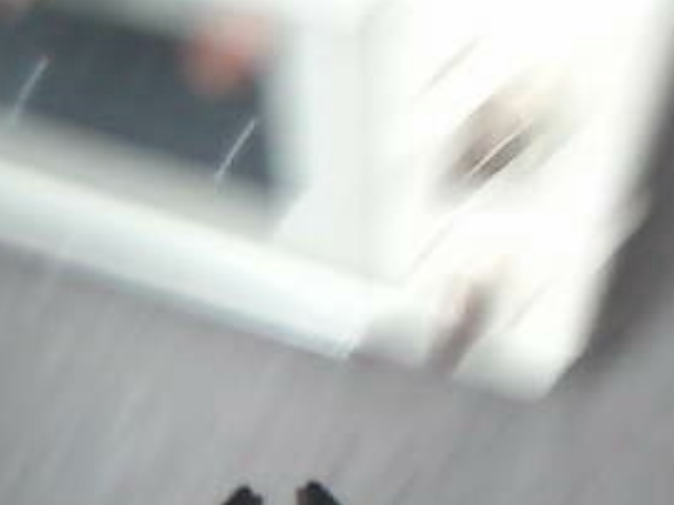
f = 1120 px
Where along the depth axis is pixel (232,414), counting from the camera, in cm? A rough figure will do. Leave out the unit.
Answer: 42
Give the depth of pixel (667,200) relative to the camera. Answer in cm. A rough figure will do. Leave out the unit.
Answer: 47
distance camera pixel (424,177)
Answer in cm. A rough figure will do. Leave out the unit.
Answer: 31
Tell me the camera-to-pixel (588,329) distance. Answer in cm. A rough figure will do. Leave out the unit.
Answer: 43
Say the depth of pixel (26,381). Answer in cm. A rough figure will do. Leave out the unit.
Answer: 43
